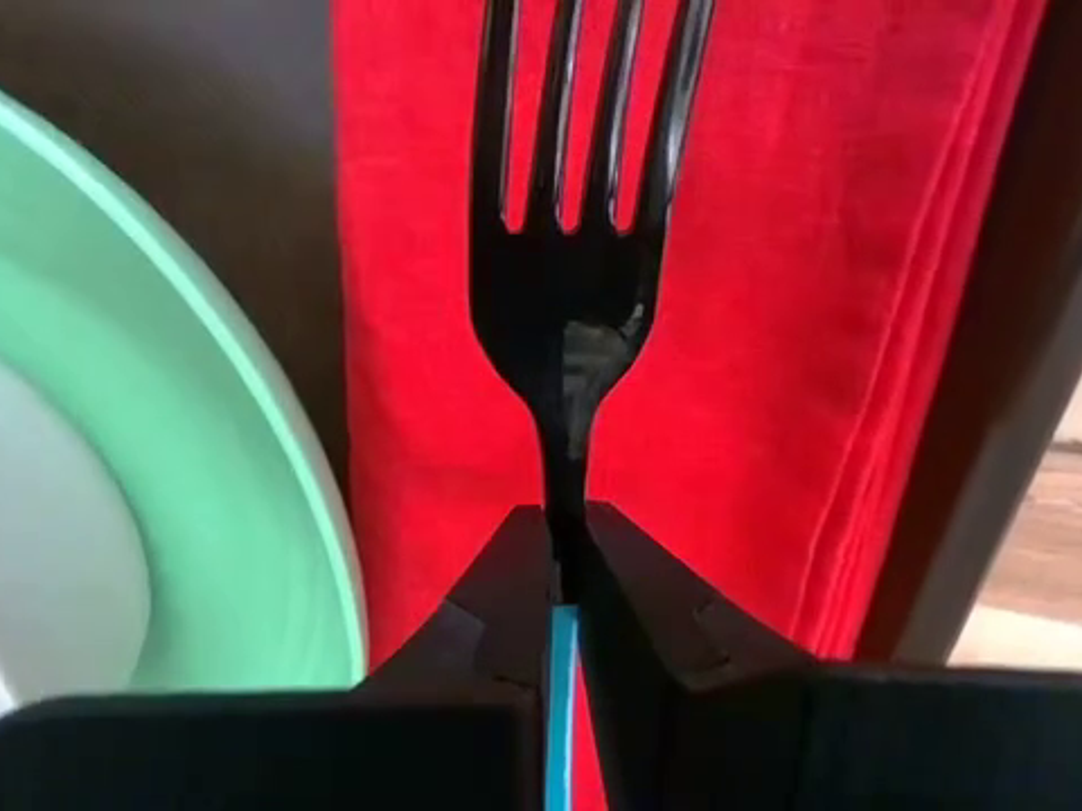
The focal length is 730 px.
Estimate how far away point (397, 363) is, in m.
0.16
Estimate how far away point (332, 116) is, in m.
0.15
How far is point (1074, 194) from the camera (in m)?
0.11
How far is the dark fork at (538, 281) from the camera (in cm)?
9.4
